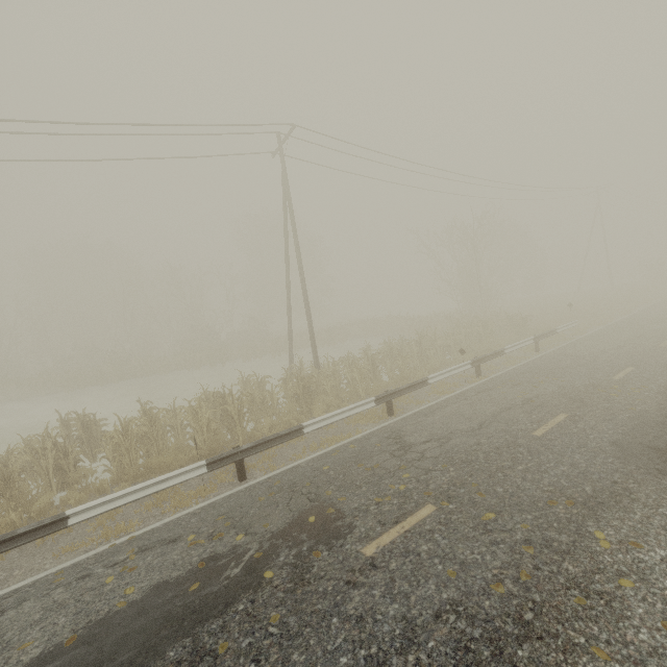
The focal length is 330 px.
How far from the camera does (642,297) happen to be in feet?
97.2

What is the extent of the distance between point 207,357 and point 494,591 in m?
28.4

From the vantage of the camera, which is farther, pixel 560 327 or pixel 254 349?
pixel 254 349

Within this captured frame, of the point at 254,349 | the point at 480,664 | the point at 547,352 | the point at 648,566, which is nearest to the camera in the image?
the point at 480,664

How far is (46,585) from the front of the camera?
213 inches

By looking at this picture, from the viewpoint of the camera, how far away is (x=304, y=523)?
5820 millimetres

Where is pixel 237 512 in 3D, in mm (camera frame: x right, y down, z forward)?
(-1896, 3515, 6559)

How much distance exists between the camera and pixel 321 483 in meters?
7.11

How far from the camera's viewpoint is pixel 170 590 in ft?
15.8

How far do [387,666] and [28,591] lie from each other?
5.80 m

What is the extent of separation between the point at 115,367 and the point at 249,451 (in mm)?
26809

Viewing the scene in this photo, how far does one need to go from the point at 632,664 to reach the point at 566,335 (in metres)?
19.6

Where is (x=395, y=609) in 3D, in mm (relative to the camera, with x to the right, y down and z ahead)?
(744, 3309, 4004)

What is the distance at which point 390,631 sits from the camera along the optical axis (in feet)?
12.3

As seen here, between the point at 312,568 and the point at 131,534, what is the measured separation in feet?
13.2

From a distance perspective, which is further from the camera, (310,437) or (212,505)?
(310,437)

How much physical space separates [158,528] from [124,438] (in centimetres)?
377

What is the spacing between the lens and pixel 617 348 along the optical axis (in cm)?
1388

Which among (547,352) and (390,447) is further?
(547,352)

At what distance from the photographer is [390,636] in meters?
3.70

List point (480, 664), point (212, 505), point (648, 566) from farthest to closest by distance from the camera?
point (212, 505)
point (648, 566)
point (480, 664)
